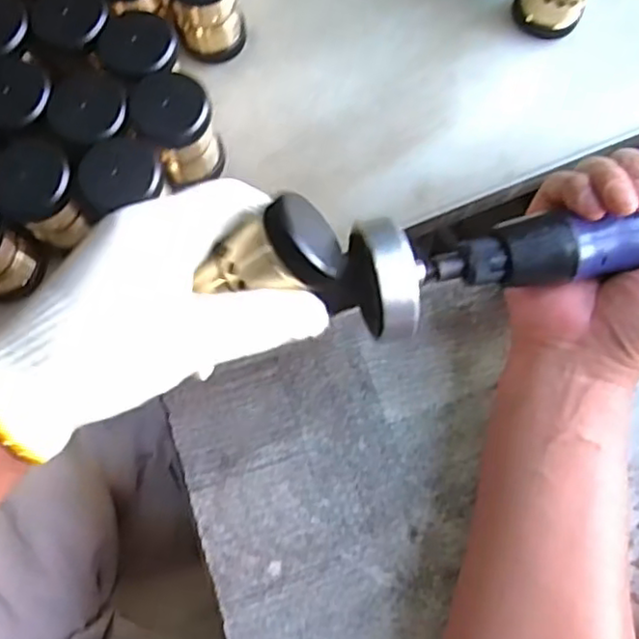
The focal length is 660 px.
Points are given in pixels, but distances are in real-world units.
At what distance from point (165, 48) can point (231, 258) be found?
0.156 metres

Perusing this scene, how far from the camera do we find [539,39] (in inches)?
17.90

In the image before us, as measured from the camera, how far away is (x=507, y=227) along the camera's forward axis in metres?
0.340

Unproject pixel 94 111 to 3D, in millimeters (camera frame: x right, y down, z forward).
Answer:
(-127, -117, 358)

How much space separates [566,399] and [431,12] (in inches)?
11.37

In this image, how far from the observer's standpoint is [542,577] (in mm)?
324

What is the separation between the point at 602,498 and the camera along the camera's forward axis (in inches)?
13.12

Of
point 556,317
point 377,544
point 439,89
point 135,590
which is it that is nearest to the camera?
point 556,317

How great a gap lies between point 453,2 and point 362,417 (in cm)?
30.2

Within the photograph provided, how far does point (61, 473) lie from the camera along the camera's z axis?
1.534ft

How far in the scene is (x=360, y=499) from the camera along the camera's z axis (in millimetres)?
387

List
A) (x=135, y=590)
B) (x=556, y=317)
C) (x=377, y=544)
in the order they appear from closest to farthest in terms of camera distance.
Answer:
(x=556, y=317) → (x=377, y=544) → (x=135, y=590)

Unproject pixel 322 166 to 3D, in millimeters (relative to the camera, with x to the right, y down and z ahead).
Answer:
(2, -102, 430)

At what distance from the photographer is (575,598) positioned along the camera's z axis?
1.046 ft

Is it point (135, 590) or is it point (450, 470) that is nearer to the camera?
point (450, 470)

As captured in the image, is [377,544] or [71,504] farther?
[71,504]

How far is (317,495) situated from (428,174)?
0.701 feet

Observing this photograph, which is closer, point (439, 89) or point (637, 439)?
point (637, 439)

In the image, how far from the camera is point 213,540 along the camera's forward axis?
382 mm

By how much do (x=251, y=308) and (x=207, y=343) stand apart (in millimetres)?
25

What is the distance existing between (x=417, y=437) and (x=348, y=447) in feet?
0.132

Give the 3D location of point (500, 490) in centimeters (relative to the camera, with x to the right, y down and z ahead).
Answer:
(9.1, 8.6, 34.5)

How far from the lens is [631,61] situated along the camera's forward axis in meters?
0.451
